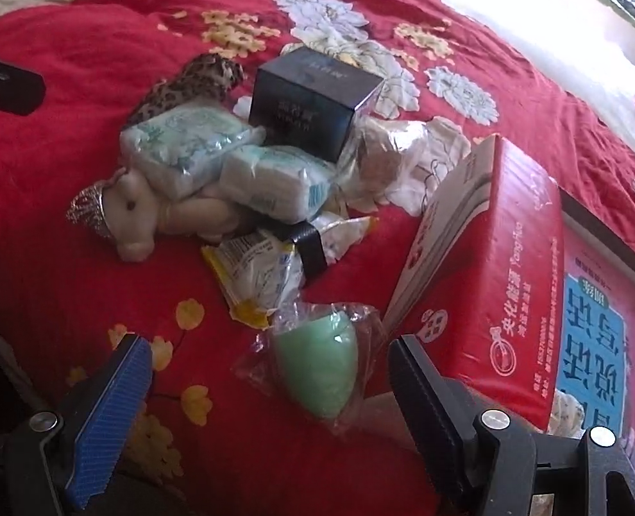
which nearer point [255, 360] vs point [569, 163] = point [255, 360]
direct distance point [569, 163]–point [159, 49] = 489 mm
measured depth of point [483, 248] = 175 mm
